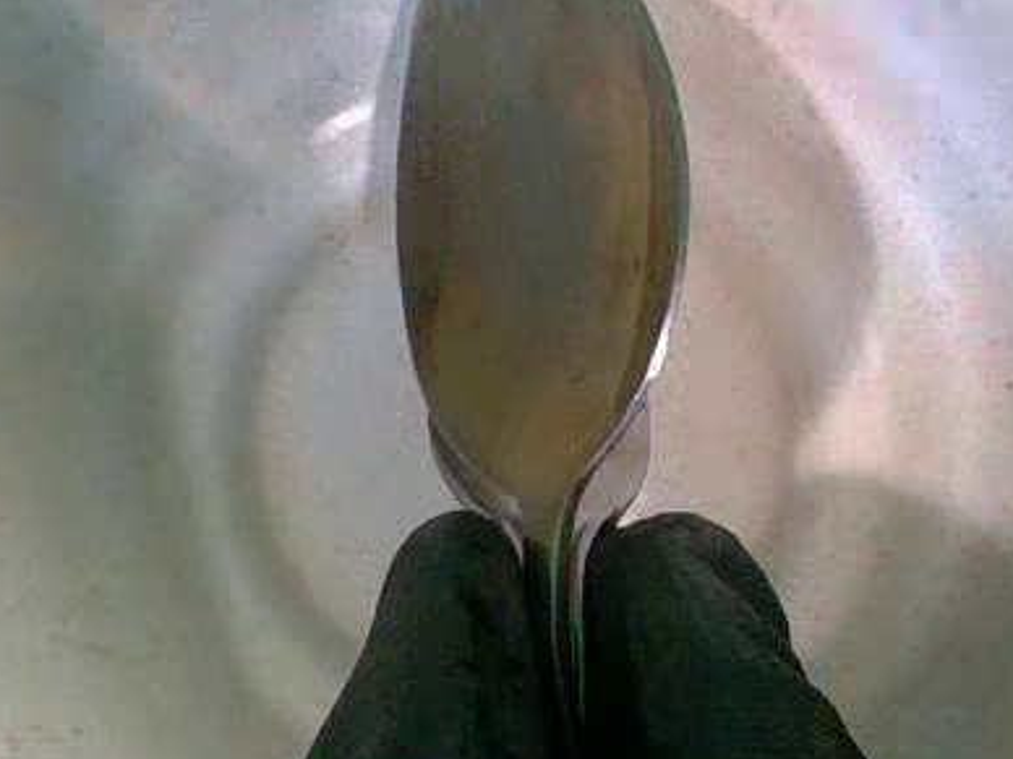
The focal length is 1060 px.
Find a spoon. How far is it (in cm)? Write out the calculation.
Pixel: (544, 196)
Endpoints: (411, 340), (664, 340)
Size in the image = 664 - 411 = 253 px
Physical size ≈ 2.5 cm
Depth = focal length * physical size / size in the image = 1060 * 2.5 / 253 = 10.5 cm
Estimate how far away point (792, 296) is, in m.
0.135
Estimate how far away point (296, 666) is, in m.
0.137
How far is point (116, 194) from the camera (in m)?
0.120
